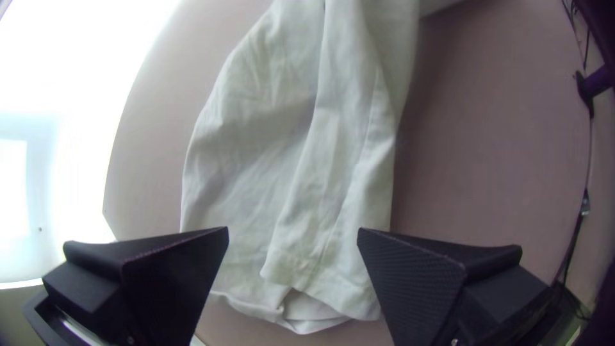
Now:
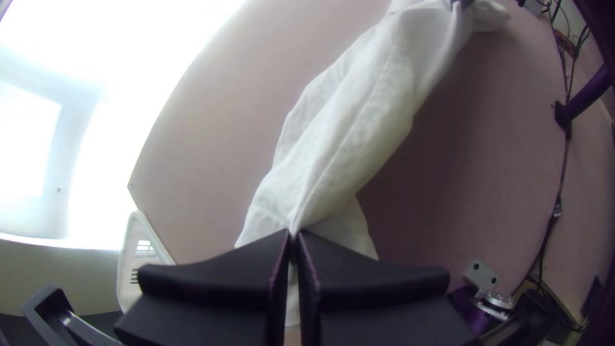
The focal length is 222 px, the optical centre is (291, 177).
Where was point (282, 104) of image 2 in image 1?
hidden
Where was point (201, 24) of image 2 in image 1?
[150, 20]
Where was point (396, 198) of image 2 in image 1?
[404, 222]
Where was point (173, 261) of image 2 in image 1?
hidden
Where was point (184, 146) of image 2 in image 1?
[142, 167]
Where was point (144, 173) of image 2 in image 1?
[113, 200]
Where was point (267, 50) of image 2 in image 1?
[215, 35]
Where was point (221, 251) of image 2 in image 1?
hidden
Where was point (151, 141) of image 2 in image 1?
[113, 163]
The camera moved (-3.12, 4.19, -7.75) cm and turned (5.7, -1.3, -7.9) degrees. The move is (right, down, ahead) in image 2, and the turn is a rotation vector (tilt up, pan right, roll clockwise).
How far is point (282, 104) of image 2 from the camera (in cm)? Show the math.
Match in image 1: hidden, so can't triangulate
Depth by eye ≈ 32.1 cm
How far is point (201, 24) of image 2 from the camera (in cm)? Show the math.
Match in image 1: (150, 20)
Lens distortion: too large to triangulate
Depth by eye ≈ 49.2 cm
